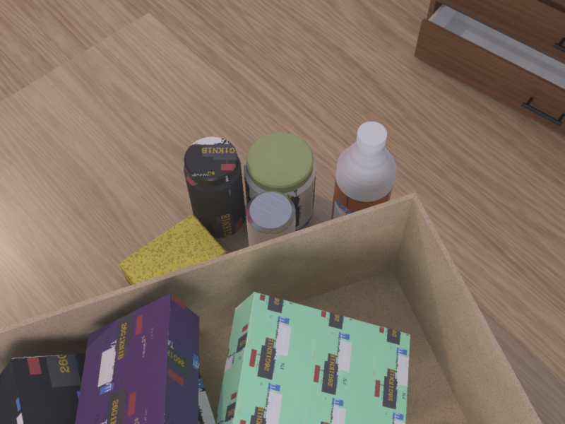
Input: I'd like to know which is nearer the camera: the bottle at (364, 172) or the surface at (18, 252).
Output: bottle at (364, 172)
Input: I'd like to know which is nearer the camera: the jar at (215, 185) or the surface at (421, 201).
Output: jar at (215, 185)
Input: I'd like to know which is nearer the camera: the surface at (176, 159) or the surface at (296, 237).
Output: surface at (296, 237)
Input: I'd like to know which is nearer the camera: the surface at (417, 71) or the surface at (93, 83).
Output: surface at (93, 83)
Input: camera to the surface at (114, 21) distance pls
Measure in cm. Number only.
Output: 196.4
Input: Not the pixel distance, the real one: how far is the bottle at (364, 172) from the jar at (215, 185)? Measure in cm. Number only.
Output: 16.5
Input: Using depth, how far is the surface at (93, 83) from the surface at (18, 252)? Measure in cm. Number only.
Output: 27.9
